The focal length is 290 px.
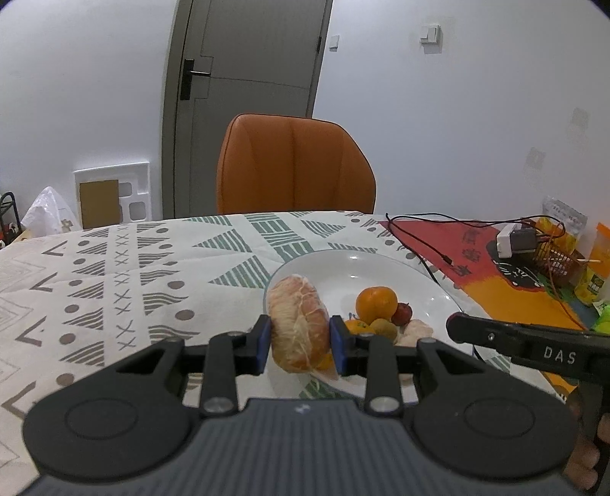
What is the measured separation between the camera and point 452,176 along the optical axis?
87.8cm

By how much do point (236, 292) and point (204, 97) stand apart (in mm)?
1426

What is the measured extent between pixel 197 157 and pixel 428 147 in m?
1.203

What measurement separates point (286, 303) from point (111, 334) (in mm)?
187

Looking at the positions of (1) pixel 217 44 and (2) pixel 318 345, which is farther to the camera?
(1) pixel 217 44

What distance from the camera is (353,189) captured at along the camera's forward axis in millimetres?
799

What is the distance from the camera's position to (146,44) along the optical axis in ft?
3.271

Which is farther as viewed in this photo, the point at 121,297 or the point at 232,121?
the point at 232,121

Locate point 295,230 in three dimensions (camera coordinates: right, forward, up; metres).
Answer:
(-0.010, 0.452, 0.039)

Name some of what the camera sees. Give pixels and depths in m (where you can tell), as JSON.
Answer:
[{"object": "charger", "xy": [512, 237], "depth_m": 0.500}, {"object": "white plate", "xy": [343, 267], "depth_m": 0.325}, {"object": "black cable", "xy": [448, 259]}, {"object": "door", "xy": [251, 95], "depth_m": 1.414}, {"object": "orange chair", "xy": [293, 164], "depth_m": 0.745}, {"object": "kiwi", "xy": [383, 329]}]

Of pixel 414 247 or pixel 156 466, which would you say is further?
pixel 414 247

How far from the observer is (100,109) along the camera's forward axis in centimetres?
106.5

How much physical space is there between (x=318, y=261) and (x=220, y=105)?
4.675 ft

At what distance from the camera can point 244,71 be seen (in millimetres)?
1318

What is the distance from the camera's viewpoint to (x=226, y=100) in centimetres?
137.2

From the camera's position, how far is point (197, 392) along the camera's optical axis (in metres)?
0.188

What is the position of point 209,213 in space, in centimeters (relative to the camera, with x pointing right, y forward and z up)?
(-56.7, 166.1, 25.1)

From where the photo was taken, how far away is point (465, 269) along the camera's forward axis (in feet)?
1.467
